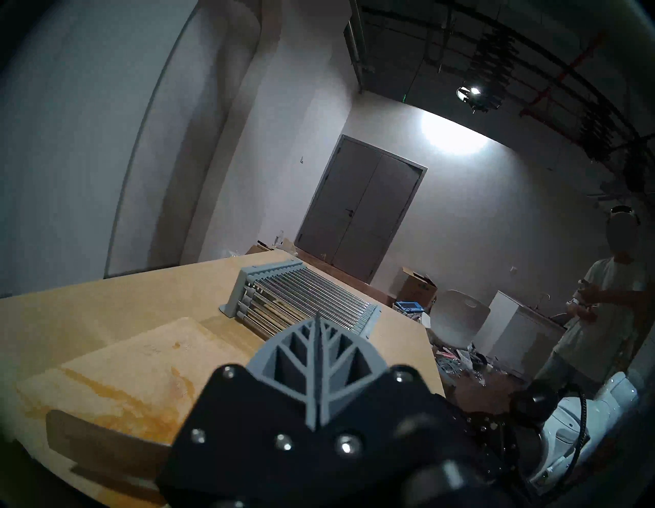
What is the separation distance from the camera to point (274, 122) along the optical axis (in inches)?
82.72

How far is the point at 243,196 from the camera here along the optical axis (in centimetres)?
218.3

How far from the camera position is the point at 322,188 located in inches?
171.67

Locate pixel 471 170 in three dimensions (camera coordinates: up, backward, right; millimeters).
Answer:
(1305, -3738, 2393)

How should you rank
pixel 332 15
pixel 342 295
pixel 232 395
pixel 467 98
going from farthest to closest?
pixel 332 15 → pixel 467 98 → pixel 342 295 → pixel 232 395

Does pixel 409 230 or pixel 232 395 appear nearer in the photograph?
pixel 232 395

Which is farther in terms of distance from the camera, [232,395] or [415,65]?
[415,65]

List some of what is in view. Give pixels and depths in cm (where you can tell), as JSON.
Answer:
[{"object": "grey slatted rack", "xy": [301, 301], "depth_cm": 40.6}, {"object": "person", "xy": [603, 301]}]

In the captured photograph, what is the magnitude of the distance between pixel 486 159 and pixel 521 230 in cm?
125.1

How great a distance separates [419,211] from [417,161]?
31.96 inches

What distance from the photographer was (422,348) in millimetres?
653

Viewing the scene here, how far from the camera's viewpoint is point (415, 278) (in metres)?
3.415

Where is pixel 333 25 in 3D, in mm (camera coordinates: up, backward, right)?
(2206, -2115, 113)

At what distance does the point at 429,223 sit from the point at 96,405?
4.314 meters

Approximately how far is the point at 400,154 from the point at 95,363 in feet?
14.637

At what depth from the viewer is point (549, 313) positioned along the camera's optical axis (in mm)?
3496

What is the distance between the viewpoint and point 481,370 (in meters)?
2.738

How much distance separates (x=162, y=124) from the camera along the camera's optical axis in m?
1.386
